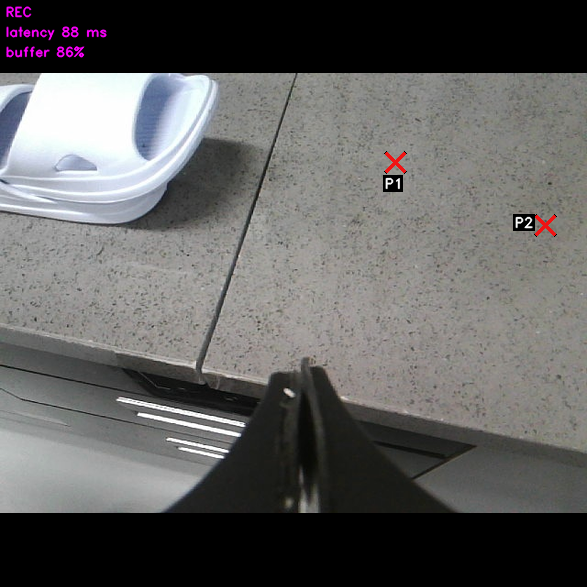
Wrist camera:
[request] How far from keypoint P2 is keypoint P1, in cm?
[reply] Close to 12.9 centimeters.
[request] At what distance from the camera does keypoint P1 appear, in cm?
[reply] Around 39.2 centimeters.
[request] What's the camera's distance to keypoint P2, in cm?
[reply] Keypoint P2 sits about 35.7 centimeters away.
